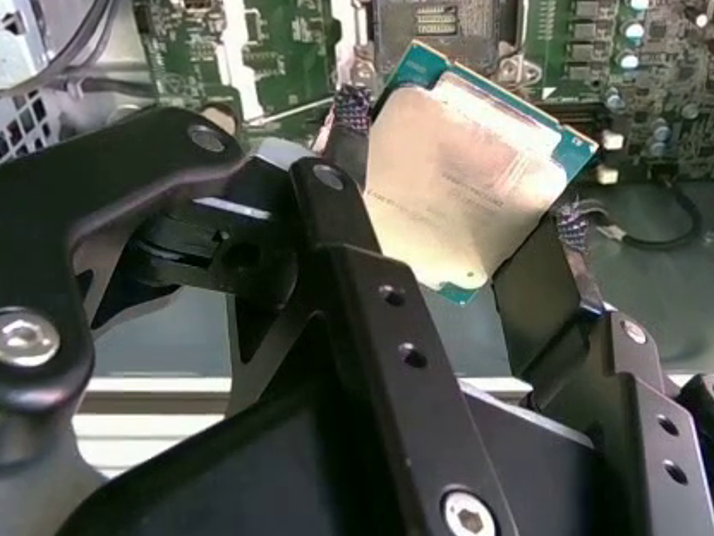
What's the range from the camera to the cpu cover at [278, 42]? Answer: 32.6 centimetres
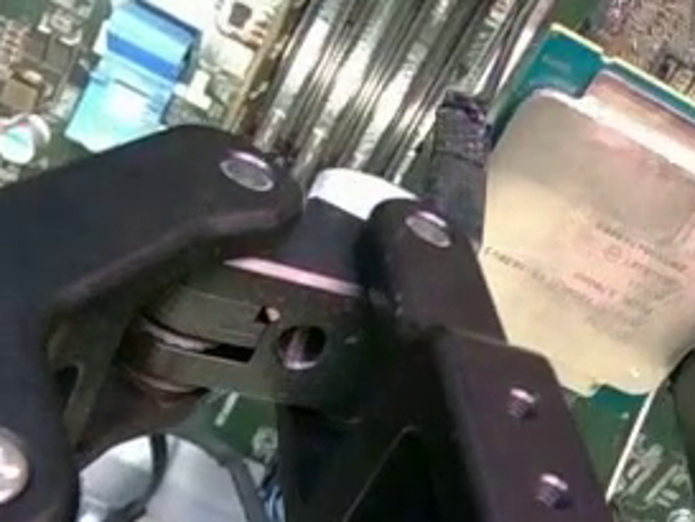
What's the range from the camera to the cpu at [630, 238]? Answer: 13.9 centimetres
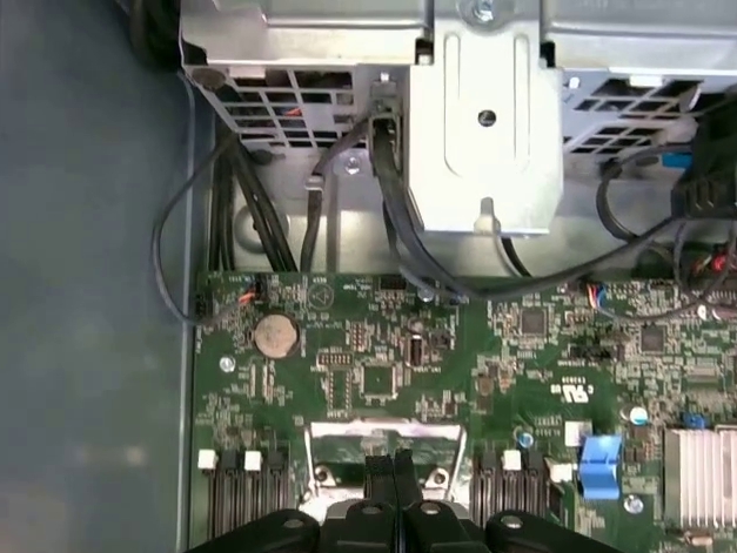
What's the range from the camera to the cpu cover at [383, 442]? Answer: 22.0 centimetres
